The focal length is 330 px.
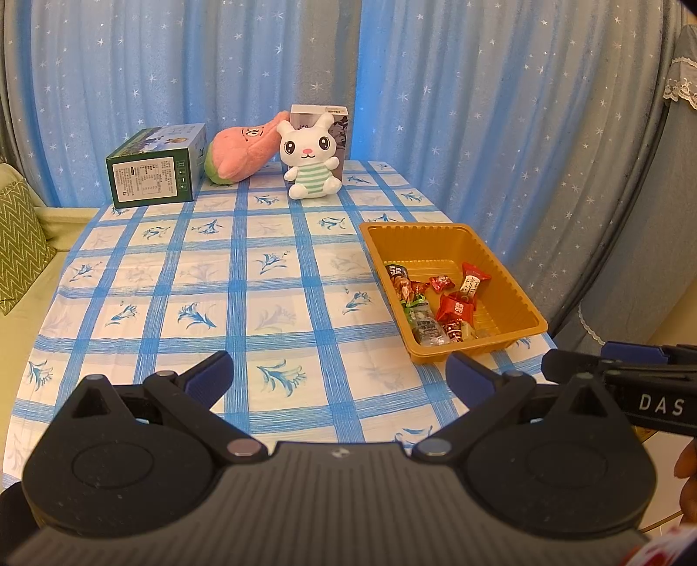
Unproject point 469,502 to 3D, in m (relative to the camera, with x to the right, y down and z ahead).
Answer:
(0.022, 0.039, 0.043)

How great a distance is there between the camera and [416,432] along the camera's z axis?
0.330 metres

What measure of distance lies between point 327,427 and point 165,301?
30.2 cm

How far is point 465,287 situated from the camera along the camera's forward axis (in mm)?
491

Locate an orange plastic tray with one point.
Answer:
[514, 279]

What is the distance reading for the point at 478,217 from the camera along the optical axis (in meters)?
1.121

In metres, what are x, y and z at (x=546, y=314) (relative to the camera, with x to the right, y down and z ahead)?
(0.986, 0.184, 1.318)

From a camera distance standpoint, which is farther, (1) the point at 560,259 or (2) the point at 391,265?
(1) the point at 560,259

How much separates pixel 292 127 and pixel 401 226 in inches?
14.00

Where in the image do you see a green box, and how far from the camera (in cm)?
(155,168), 60.3 cm

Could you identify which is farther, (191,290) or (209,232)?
(209,232)

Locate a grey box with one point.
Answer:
[338, 126]

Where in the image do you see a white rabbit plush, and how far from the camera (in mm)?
[309, 161], 674 mm

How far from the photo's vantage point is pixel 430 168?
99.6 centimetres

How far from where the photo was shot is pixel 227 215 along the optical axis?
2.096 feet

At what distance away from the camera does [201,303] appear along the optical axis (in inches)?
17.70

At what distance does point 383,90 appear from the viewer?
871 millimetres

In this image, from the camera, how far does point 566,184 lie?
3.332 ft

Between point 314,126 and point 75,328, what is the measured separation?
24.21 inches

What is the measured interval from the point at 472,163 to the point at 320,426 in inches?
36.01

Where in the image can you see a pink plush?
(242, 150)

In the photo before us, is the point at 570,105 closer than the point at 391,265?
No
